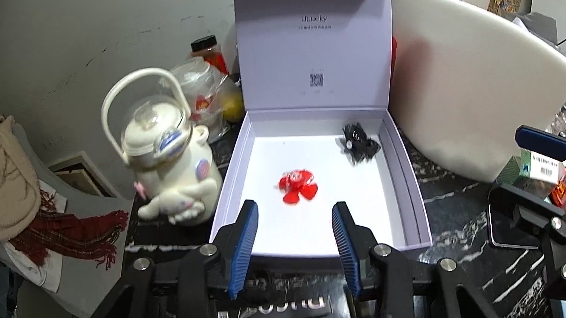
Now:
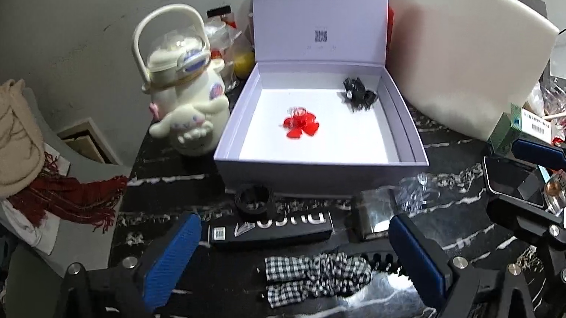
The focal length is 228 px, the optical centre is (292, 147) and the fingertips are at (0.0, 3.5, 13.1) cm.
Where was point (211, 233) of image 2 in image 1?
[216, 317]
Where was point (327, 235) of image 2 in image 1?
[326, 314]
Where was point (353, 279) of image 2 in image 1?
out of view
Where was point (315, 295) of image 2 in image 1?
out of view
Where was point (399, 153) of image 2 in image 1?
[403, 220]
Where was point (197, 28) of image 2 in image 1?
[174, 93]
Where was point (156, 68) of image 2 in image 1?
[132, 151]
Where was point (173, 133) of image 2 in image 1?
[163, 216]
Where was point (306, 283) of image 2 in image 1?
out of view
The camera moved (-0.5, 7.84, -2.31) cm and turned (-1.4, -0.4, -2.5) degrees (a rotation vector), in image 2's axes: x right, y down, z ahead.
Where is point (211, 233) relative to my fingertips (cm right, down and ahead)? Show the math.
Same point in image 1: (216, 317)
Lens distortion: too large to triangulate
Estimated depth ≈ 19.9 cm
Right of the camera ≈ -7.8 cm
Down from the camera ≈ 8.2 cm
Offset = (right, down, depth) - fingertips = (-7.8, 8.2, 19.9) - (0.0, 3.5, 13.1) = (-7.8, 4.7, 6.8) cm
Would the fingertips close on that exact spot? no
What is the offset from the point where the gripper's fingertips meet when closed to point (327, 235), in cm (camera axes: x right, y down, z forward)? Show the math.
Same point in image 1: (326, 314)
Lens distortion: too large to triangulate
Estimated depth ≈ 20.6 cm
Right of the camera ≈ 3.3 cm
Down from the camera ≈ 8.4 cm
Offset = (right, down, depth) - fingertips = (3.3, 8.4, 20.6) - (0.0, 3.5, 13.1) = (3.3, 4.9, 7.5) cm
Would the fingertips close on that exact spot? no
